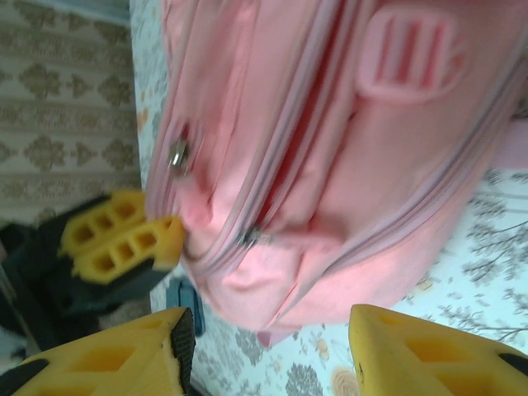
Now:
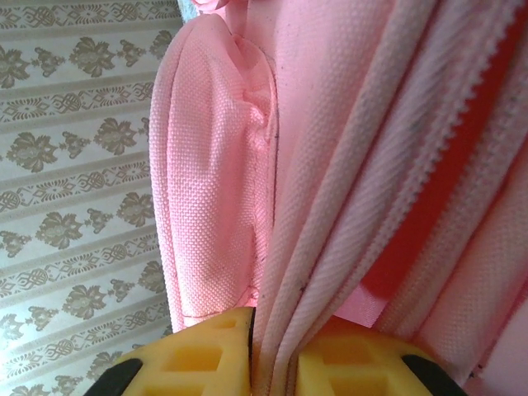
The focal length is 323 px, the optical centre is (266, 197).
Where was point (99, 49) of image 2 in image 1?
[49, 76]
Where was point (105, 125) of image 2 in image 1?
[37, 142]
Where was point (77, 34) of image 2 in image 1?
[31, 59]
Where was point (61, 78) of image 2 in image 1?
[4, 92]
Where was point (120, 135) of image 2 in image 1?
[51, 154]
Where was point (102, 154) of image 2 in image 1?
[28, 167]
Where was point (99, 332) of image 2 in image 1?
out of view
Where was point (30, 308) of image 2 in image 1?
out of view
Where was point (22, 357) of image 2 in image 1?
out of view
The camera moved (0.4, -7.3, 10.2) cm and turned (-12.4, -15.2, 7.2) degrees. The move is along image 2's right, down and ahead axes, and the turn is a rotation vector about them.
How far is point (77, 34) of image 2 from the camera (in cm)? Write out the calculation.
Same point in image 1: (31, 59)
Lens distortion: small
Without the rotation = (31, 59) rotated by (12.4, 15.2, -7.2) degrees = (109, 22)
Shift in x = 109 - 77 = 32 px
Pixels from centre = 109 - 266 = -157 px
Depth = (focal length * move right - pixels from centre * move ahead) / shift = (323 * 0.4 - (-157) * 10.2) / 32 = (129.2 - (-1601.4)) / 32 = 1730.6 / 32 = 54.1 cm
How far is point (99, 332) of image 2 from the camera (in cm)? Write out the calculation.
Same point in image 1: out of view, so can't triangulate
Depth: about 60.6 cm
